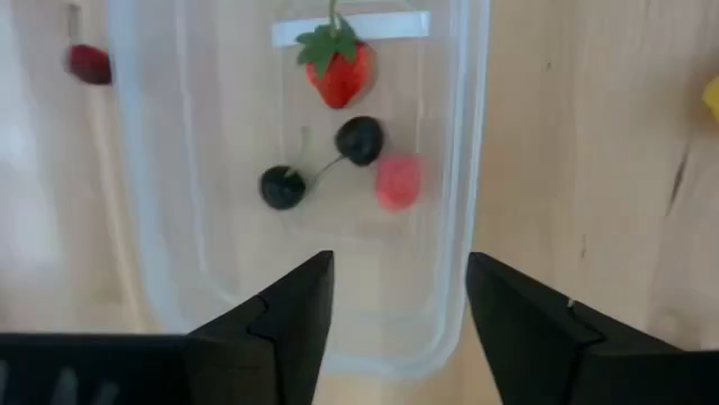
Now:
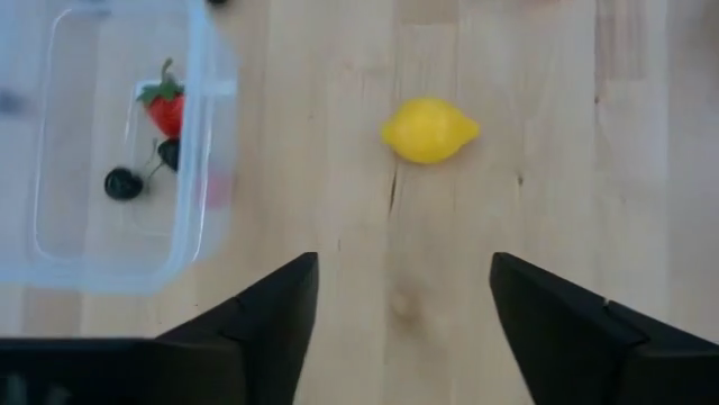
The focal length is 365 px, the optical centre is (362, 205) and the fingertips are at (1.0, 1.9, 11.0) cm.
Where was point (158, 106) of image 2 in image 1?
[332, 68]
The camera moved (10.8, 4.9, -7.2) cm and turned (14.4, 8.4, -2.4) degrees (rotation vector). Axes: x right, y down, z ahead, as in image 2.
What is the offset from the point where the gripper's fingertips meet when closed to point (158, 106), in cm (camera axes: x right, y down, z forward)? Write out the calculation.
In image 1: (332, 68)
Lens distortion: small
Corrected for the turn = (332, 68) rotated by (-14.4, -8.4, 2.4) degrees = (284, 162)
Disparity in x = 284 - 158 = 126 px
Pixels from centre = 284 - 362 = -78 px
Depth = (focal length × move right - pixels from centre × move ahead) / disparity = (365 × 10.8 - (-78) × (-7.2)) / 126 = (3942 - 561.6) / 126 = 3380.4 / 126 = 26.8 cm
Right of the camera ≈ -15.1 cm
Down from the camera ≈ -7.4 cm
Offset = (right, down, depth) - fingertips = (-15.1, -7.4, 26.8) - (1.0, 1.9, 11.0) = (-16.1, -9.3, 15.8) cm
If I closed now, would that point be between the fingertips? no
